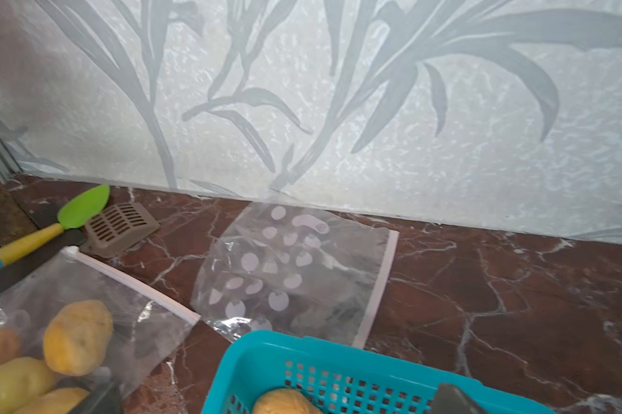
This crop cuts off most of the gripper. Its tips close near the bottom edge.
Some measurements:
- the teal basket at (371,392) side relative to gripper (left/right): right
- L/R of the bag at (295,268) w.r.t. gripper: right
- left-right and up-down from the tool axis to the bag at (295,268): right: 0.027 m; down: 0.170 m
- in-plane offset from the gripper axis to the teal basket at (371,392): right: 0.080 m; down: 0.155 m
